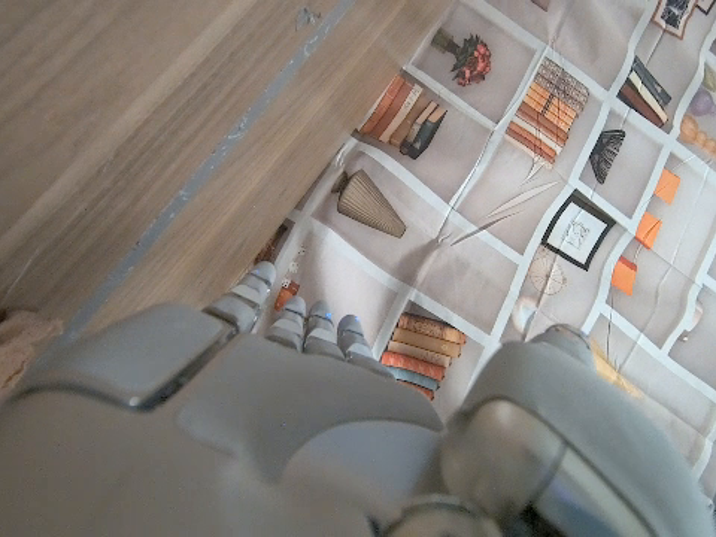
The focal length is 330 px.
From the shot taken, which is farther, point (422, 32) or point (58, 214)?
point (422, 32)

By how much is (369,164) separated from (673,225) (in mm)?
579

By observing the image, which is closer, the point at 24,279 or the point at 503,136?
the point at 24,279

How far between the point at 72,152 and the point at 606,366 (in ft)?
2.351

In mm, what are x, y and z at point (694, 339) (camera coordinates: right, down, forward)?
(610, 119, 585)

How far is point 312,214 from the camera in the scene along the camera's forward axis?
1.691ft

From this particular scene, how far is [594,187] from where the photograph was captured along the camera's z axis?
0.597 meters

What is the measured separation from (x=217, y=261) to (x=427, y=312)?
1.035 ft

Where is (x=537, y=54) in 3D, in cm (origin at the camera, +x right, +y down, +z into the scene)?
(33.5, -36.7, 62.2)

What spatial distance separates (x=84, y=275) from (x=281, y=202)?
267 mm

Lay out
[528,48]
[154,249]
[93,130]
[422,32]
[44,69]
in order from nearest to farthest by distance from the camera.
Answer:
[44,69] → [93,130] → [154,249] → [422,32] → [528,48]

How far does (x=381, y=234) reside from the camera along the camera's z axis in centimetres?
54.5

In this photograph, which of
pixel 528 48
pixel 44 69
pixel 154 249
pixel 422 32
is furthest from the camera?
pixel 528 48

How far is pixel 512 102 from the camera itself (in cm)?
60.3

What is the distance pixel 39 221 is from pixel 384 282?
43.1 cm

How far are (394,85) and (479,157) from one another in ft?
0.611

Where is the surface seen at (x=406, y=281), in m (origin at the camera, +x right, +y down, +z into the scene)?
(0.080, 0.020, 0.539)

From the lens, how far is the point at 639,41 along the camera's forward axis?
64.9cm

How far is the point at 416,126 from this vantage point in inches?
22.54

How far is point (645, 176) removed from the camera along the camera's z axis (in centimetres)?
61.4

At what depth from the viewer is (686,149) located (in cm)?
63.2

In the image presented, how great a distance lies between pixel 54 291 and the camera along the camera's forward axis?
0.190 meters

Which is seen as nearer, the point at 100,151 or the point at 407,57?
the point at 100,151
